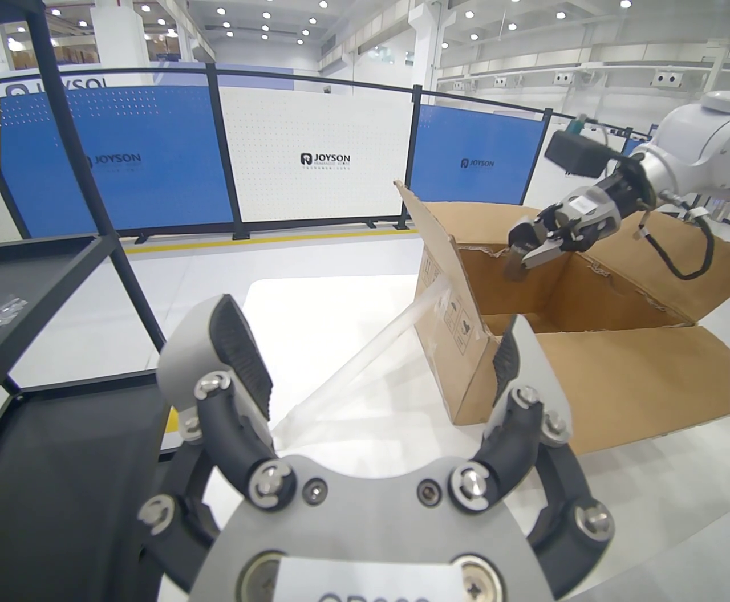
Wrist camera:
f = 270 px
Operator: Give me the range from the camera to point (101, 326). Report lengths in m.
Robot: around 1.32 m
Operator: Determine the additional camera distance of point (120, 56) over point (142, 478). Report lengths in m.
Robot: around 1.89 m
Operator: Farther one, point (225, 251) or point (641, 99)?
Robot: point (641, 99)
